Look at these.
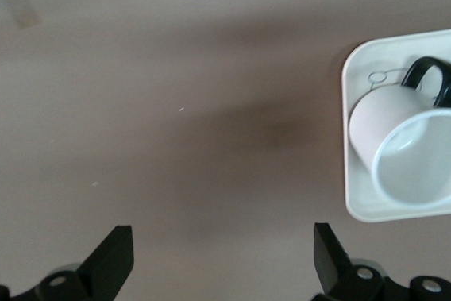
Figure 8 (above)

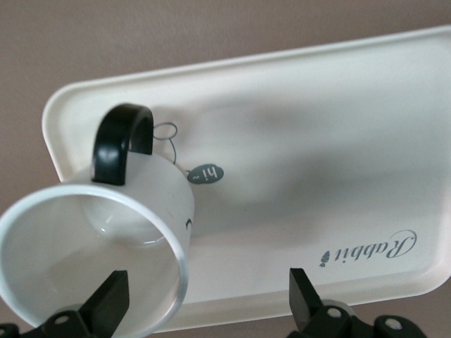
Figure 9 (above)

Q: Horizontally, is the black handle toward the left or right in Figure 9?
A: Left.
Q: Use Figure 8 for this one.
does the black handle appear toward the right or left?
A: Right.
